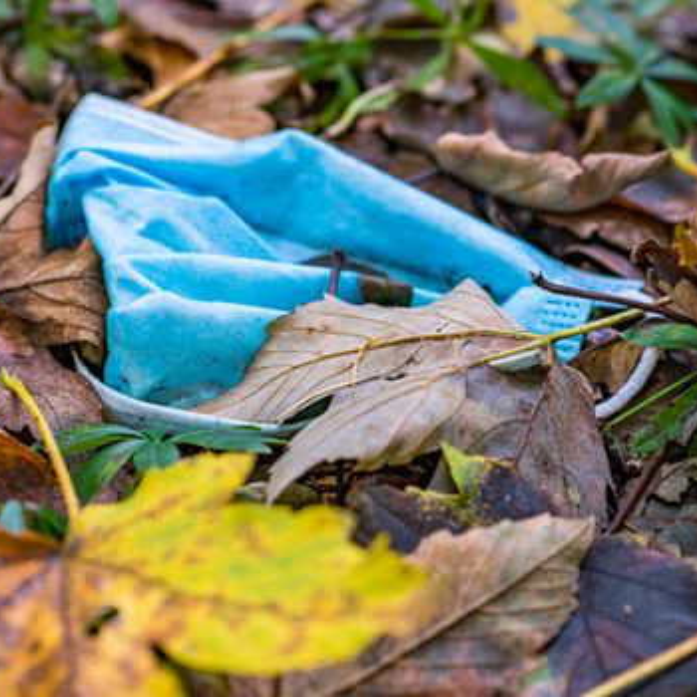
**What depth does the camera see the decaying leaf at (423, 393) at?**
14.9in

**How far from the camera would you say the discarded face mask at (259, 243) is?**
18.5in

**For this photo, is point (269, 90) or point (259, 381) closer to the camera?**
Point (259, 381)

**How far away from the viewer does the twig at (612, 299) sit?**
15.6in

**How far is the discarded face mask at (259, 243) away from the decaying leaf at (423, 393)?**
4.2in

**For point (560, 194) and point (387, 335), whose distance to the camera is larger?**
Point (560, 194)

